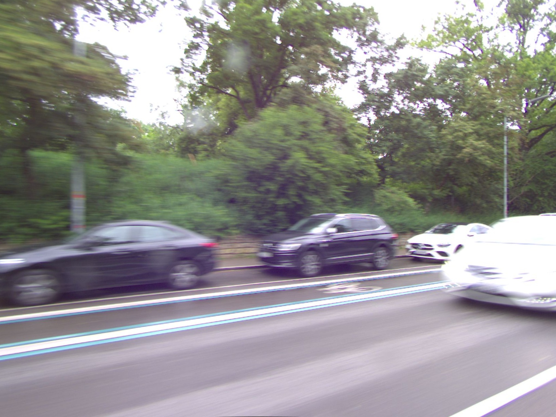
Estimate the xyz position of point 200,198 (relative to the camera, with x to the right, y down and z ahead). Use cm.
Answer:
(-315, -37, 1373)

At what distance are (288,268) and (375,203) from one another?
37.4 feet

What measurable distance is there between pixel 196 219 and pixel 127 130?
3623mm

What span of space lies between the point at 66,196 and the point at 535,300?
42.1ft

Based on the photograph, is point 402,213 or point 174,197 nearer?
point 174,197

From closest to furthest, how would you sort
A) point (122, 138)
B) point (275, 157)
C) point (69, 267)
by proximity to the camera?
1. point (69, 267)
2. point (122, 138)
3. point (275, 157)

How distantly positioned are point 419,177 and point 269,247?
16773 mm

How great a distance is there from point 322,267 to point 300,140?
15.4 ft

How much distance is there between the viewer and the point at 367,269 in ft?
33.5

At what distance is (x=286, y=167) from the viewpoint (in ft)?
39.0

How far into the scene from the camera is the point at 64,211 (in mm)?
9112

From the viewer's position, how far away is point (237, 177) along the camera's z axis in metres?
12.5

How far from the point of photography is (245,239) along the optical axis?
40.9 ft

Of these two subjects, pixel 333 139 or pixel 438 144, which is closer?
pixel 333 139

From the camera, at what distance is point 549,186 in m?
27.2

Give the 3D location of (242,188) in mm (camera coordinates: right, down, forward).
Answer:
(-1363, -713, 12996)

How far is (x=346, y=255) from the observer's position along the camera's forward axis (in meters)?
9.89

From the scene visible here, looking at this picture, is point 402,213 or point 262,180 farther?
point 402,213

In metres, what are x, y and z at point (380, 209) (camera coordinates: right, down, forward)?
(5.31, 0.04, 18.12)

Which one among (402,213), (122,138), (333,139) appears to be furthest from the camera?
(402,213)

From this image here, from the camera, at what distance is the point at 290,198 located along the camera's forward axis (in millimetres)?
13190

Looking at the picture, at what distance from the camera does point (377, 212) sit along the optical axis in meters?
17.5

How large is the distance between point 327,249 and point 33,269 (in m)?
6.78
